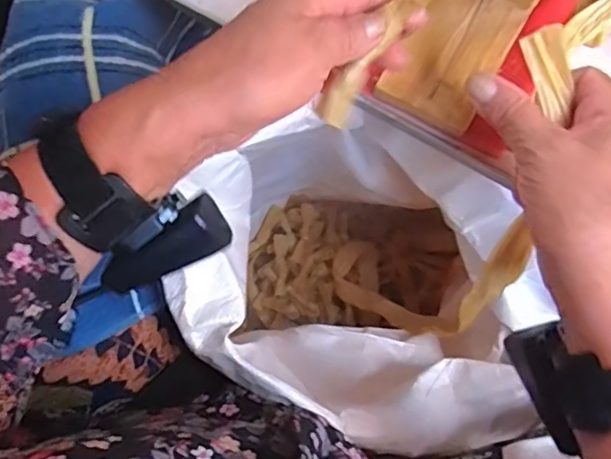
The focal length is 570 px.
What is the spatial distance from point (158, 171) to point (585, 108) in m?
0.213

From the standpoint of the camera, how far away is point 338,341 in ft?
1.863

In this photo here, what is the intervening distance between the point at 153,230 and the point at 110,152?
0.183ft

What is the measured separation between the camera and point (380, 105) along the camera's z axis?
1.196 ft

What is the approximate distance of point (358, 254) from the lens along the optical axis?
739mm

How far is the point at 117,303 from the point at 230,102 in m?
0.217

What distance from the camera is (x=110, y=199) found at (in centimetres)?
25.9

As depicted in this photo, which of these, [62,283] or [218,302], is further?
[218,302]

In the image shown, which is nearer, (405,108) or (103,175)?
(103,175)

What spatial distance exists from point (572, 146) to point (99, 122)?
21.5cm

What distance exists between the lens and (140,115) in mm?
248

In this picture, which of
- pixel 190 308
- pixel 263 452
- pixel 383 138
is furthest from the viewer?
pixel 383 138

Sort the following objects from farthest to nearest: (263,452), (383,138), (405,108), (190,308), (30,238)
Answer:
(383,138), (190,308), (405,108), (263,452), (30,238)

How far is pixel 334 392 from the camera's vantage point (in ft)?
1.664

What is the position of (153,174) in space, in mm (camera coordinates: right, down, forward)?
(-71, -26, 267)

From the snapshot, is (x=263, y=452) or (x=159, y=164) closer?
(x=159, y=164)

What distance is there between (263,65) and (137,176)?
0.251 ft

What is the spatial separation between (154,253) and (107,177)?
0.187 ft

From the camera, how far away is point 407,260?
0.768 meters

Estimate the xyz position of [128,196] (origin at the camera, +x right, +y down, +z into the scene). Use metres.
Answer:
(-0.081, -0.015, 0.264)

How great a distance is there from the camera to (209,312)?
40.1 cm

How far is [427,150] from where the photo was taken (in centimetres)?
45.7

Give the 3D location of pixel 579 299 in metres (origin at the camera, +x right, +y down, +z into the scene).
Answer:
(0.124, 0.032, 0.261)
